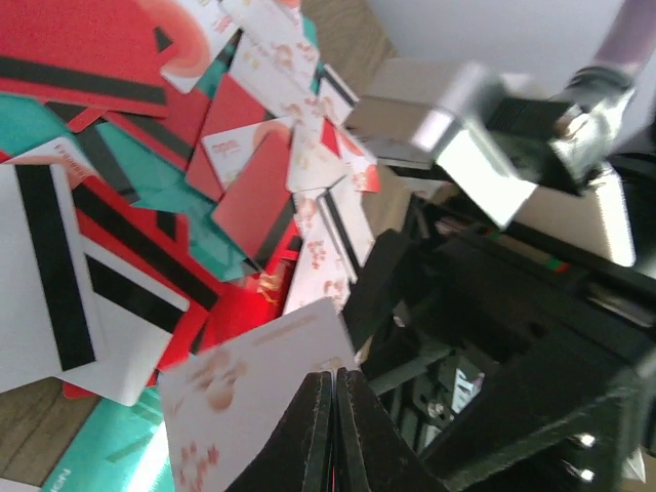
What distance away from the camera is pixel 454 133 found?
0.298 ft

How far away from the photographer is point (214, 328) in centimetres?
21.6

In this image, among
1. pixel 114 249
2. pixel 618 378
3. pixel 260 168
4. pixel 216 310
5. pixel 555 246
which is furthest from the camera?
pixel 260 168

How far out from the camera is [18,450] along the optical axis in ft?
0.486

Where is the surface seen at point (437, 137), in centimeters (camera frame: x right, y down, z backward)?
(2.4, -2.5, -9.1)

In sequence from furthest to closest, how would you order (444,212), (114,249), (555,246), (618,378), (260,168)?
(260,168)
(114,249)
(444,212)
(555,246)
(618,378)

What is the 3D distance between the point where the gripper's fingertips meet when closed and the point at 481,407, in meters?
0.040

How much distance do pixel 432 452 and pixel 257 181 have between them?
0.624 feet

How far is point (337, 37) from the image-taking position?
37.4 centimetres

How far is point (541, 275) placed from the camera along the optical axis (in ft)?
0.393

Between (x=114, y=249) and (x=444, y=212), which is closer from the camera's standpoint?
(x=444, y=212)

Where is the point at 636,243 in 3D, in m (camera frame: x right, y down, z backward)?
(0.099, -0.002, -0.130)

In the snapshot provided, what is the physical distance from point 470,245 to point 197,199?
5.91 inches

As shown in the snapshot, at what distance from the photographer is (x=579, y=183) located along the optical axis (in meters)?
0.096

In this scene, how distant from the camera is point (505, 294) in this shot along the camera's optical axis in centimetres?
12.2

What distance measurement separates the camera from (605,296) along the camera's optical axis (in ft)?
0.362

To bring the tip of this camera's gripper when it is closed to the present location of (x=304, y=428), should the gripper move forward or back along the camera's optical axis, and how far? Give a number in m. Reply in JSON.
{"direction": "back", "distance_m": 0.031}

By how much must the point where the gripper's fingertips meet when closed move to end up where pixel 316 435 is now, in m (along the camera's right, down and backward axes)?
(-0.003, -0.005, 0.031)

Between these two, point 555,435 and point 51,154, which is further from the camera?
point 51,154

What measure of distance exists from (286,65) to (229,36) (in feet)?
0.170

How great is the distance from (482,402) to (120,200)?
0.176 metres

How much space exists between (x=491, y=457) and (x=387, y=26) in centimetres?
52.5

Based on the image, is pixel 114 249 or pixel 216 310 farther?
pixel 216 310

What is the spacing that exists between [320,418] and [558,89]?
1.889 ft

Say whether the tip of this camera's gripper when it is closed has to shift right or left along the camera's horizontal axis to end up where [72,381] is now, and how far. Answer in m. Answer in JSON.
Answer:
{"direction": "left", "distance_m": 0.106}

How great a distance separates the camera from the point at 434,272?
0.154 meters

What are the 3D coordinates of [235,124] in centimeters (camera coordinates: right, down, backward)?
(-6.1, -7.8, -25.0)
